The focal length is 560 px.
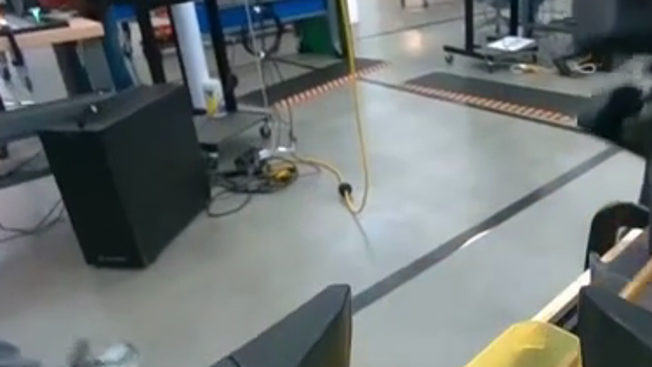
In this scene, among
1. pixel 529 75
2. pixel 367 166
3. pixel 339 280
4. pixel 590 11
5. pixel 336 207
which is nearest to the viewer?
pixel 590 11

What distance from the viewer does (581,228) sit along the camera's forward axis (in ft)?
6.96

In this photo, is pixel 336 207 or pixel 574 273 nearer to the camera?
pixel 574 273

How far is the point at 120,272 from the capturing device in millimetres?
2278

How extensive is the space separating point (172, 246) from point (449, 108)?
6.531 ft

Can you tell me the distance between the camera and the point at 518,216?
2270 mm

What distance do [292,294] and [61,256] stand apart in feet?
3.41

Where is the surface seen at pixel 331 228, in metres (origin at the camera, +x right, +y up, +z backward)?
(0.030, -0.190, -2.375)

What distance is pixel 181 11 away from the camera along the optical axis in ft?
10.99

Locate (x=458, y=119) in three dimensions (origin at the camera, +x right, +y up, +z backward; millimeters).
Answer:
(820, 397, -3418)

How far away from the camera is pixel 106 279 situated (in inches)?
88.12

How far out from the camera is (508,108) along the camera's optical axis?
347.8 cm

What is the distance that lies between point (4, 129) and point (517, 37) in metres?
3.60

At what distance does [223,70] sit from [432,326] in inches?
87.26

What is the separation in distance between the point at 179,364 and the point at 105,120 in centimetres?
90.0

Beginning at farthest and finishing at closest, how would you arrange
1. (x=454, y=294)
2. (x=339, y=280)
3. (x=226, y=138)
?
(x=226, y=138) → (x=339, y=280) → (x=454, y=294)

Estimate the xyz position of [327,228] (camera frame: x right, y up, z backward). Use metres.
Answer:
(0.016, -0.190, -2.378)

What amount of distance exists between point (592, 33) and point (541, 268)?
6.058 ft

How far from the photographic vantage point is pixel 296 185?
2.81 meters

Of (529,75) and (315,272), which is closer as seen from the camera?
(315,272)

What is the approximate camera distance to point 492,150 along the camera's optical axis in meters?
2.93

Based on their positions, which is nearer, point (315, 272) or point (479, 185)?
point (315, 272)

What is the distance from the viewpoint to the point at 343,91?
4116 mm
